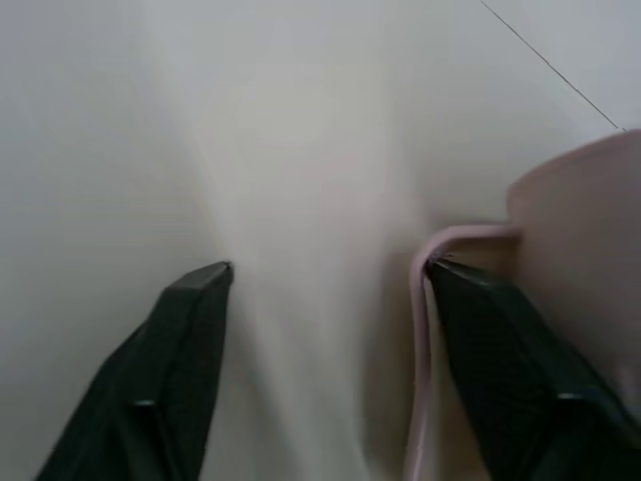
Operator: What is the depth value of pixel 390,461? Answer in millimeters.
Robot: roughly 101 millimeters
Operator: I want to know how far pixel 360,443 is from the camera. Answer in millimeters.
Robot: roughly 102 millimeters
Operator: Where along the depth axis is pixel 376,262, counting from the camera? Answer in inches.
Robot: roughly 4.7 inches
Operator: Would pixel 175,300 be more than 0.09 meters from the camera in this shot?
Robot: no
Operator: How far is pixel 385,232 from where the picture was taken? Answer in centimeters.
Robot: roughly 12.4 centimeters
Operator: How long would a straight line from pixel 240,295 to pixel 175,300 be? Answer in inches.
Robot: roughly 1.5 inches
